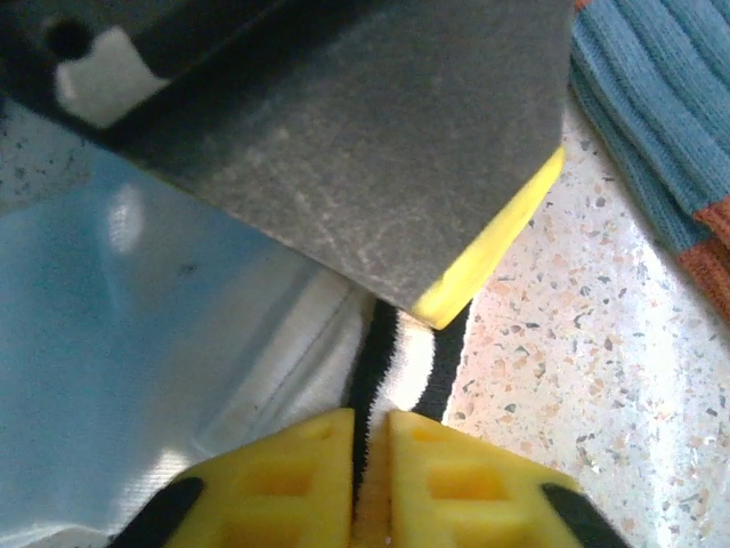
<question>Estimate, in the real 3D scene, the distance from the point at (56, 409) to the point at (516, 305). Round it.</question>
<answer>about 12 cm</answer>
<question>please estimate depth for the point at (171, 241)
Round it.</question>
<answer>about 12 cm</answer>
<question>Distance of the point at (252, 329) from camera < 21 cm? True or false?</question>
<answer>true</answer>
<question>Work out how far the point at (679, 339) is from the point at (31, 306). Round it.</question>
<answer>about 16 cm</answer>
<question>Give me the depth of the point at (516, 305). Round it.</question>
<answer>about 11 cm</answer>
